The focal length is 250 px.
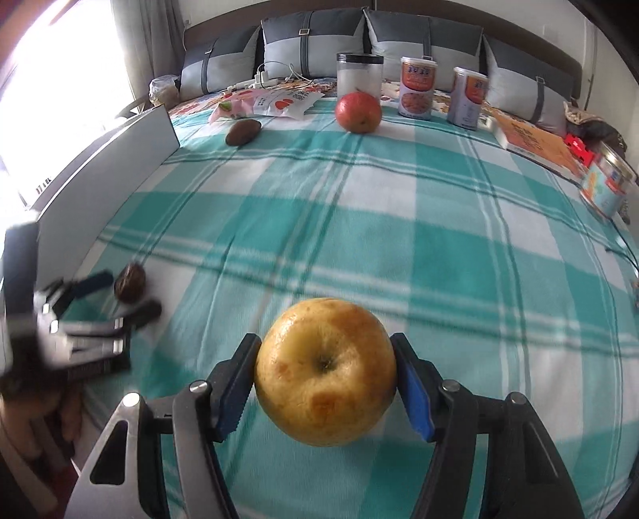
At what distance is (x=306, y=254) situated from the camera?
0.625 feet

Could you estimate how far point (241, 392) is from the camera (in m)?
0.08

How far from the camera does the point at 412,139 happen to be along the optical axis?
0.999ft

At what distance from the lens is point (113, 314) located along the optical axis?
170mm

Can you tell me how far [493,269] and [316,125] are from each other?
0.33 metres

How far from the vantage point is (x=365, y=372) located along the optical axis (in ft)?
0.27

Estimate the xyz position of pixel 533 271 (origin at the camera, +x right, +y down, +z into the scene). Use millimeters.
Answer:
(194, -3, 165)

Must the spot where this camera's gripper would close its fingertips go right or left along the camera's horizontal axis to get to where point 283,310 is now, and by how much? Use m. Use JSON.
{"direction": "left", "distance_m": 0.028}

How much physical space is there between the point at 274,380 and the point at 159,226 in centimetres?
24.4

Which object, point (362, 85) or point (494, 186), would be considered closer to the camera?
point (494, 186)

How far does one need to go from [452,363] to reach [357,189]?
18.0cm

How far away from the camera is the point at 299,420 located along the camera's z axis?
0.254ft

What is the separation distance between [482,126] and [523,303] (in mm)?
429

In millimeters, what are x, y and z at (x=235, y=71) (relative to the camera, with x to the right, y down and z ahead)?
(-481, -1125, 945)

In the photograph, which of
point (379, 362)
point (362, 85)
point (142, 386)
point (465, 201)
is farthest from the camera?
point (362, 85)

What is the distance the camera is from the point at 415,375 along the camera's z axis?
8.0 centimetres

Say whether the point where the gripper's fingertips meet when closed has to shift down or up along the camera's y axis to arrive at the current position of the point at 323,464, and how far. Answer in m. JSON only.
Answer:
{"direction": "down", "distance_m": 0.068}

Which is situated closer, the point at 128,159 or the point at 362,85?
the point at 128,159

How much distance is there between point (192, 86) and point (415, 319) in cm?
167.2

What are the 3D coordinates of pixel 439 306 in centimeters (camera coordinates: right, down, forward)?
(8.1, 2.2, 15.7)

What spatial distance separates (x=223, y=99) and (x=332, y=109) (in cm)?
82.8

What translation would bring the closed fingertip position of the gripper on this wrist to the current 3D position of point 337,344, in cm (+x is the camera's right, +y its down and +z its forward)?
(0.4, -1.1, -4.2)

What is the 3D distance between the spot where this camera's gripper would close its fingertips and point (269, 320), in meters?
0.05

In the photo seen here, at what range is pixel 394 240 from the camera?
19.4 cm

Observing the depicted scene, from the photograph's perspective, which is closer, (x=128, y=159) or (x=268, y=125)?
(x=128, y=159)

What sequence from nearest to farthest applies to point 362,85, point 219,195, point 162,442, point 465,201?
point 162,442
point 465,201
point 219,195
point 362,85

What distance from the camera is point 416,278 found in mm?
172
